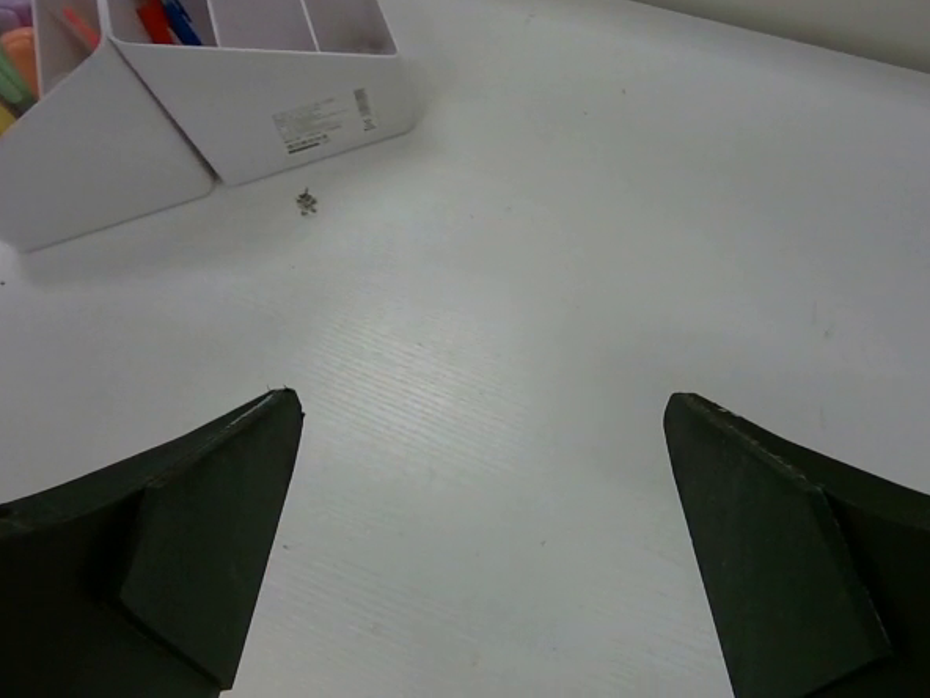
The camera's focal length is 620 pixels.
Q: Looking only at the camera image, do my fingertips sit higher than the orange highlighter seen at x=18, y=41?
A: No.
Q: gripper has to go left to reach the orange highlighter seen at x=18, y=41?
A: Yes.
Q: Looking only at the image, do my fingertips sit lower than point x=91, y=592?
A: No.
